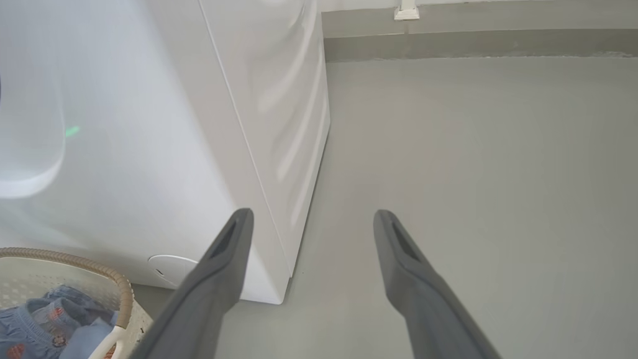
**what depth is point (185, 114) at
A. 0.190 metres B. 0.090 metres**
A. 0.190 metres

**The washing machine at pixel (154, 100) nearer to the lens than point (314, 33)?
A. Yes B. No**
A. Yes

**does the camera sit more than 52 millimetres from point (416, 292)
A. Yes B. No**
A. Yes

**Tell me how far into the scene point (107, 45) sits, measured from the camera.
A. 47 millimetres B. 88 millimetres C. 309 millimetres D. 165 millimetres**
D. 165 millimetres

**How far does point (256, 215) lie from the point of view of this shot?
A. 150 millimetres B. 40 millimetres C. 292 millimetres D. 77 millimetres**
C. 292 millimetres

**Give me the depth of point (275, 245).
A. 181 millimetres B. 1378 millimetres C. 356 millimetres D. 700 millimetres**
C. 356 millimetres

